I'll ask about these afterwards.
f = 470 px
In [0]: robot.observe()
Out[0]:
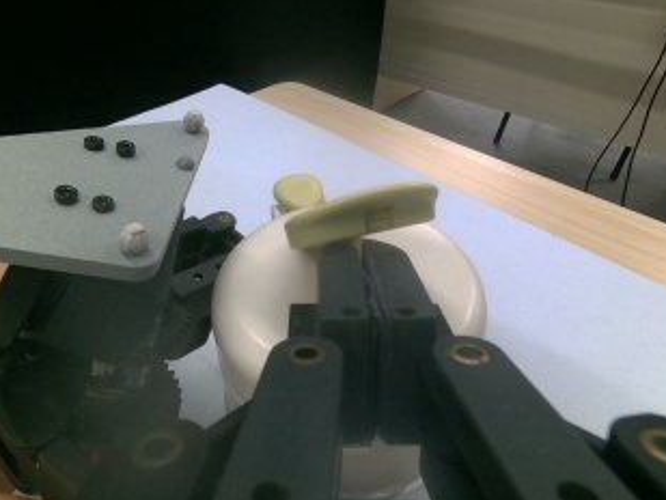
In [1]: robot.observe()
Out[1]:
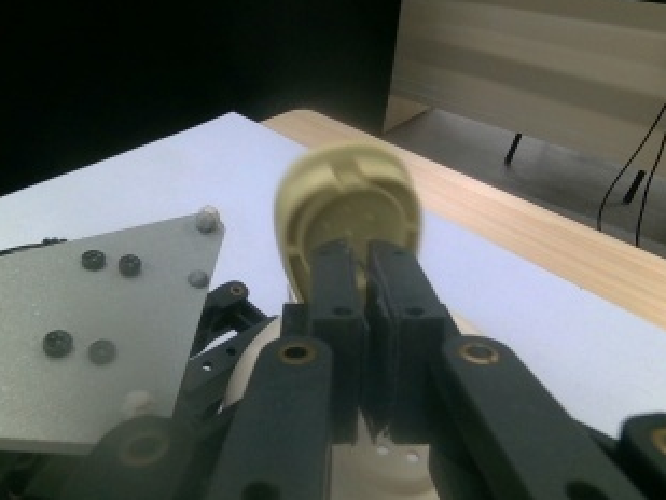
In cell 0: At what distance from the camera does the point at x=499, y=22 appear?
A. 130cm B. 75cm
A.
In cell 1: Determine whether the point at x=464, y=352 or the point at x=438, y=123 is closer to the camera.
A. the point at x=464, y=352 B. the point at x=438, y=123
A.
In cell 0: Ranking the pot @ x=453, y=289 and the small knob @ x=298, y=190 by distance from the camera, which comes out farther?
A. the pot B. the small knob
B.
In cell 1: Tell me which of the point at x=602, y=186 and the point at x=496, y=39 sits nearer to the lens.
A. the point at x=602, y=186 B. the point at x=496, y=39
B.
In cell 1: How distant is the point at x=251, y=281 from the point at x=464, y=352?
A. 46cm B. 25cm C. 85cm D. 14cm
B.
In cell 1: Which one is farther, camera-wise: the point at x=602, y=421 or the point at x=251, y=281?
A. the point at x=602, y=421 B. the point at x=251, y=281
B.
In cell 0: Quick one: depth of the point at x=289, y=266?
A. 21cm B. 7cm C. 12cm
C.
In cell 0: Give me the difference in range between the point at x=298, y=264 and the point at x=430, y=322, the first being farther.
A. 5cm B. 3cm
A.
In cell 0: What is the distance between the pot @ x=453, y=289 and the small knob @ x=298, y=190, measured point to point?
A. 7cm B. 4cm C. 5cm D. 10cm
A.
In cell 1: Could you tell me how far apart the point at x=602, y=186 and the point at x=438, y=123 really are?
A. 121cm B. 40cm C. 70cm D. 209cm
C.
